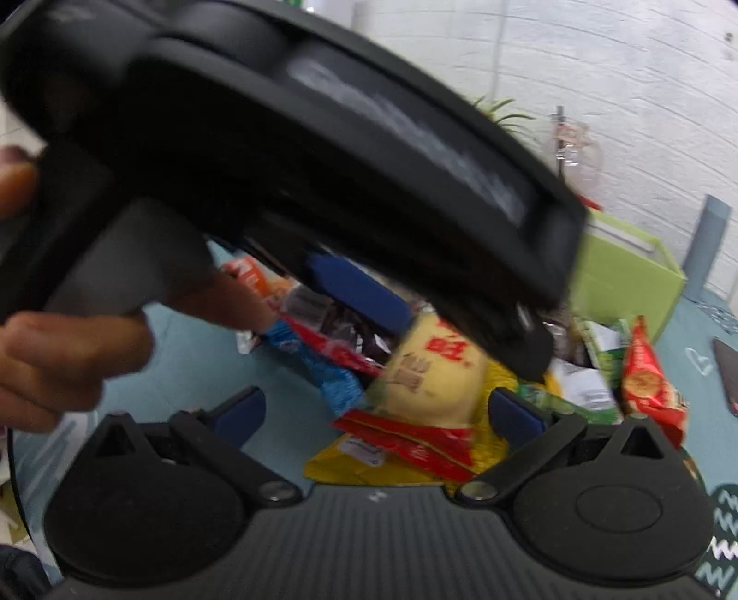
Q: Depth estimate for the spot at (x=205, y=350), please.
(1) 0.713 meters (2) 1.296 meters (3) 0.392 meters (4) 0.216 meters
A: 4
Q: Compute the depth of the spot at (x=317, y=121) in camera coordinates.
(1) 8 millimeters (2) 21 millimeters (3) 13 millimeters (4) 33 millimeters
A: 4
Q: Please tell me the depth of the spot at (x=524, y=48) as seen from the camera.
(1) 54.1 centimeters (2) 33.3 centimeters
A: 1
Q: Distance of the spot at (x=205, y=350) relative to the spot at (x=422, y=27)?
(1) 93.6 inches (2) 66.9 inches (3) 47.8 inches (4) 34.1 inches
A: 4
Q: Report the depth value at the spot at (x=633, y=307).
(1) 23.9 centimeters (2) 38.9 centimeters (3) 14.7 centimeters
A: 1
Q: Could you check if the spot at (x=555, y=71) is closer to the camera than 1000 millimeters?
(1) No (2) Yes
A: 2
